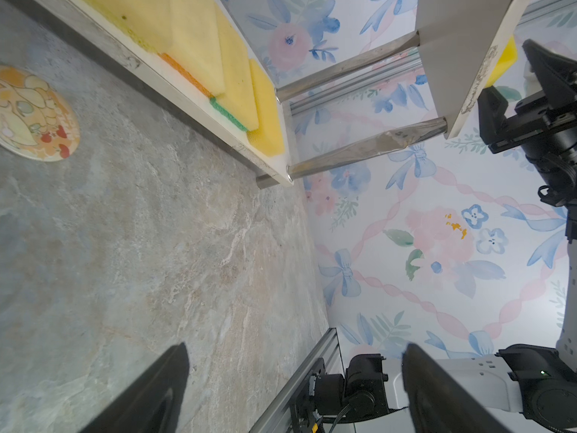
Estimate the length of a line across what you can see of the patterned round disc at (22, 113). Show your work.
Actual size ≈ 5.4 cm
Endpoints: (3, 147), (42, 79)
Apparent size = √((42 − 3)² + (147 − 79)²) = 78 px
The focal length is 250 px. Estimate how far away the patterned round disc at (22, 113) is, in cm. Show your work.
Depth = focal length × actual size / apparent size = 250 × 5.4 / 78 = 17.3 cm
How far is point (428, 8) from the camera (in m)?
0.364
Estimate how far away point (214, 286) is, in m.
0.311
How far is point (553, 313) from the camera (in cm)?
62.6
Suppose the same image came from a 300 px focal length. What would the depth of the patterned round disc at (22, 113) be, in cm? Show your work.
Depth = focal length × actual size / apparent size = 300 × 5.4 / 78 = 20.8 cm
